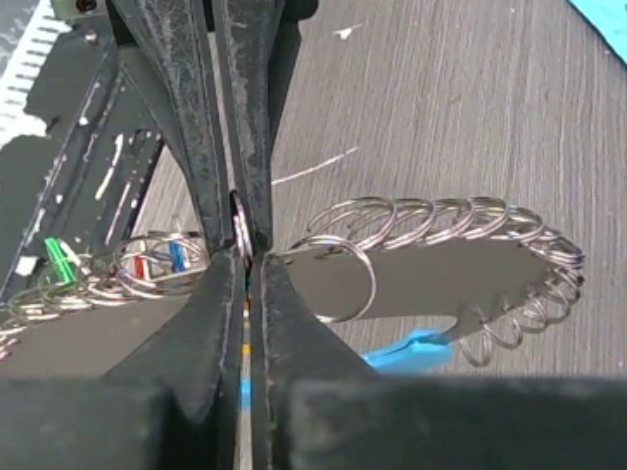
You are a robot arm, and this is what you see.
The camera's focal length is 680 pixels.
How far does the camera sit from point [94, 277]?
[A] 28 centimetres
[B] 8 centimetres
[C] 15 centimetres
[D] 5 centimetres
C
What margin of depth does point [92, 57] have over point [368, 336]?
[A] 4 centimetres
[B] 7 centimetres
B
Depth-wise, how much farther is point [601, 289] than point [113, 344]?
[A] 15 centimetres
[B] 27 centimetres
B
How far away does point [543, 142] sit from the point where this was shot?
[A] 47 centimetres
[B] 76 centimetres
A
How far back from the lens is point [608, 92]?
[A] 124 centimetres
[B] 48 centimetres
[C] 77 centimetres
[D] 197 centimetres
B
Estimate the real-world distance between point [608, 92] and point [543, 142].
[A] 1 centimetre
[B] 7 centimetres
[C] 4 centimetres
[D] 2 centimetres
B
